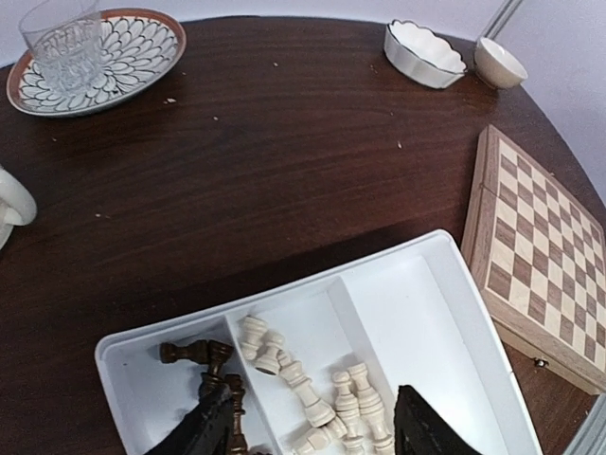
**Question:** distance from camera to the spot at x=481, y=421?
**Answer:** around 22 centimeters

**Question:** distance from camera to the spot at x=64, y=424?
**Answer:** around 15 centimeters

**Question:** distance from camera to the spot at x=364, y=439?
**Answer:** around 19 centimeters

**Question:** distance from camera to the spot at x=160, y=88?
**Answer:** around 29 centimeters

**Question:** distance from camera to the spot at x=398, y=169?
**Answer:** around 32 centimeters

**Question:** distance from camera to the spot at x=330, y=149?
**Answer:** around 31 centimeters

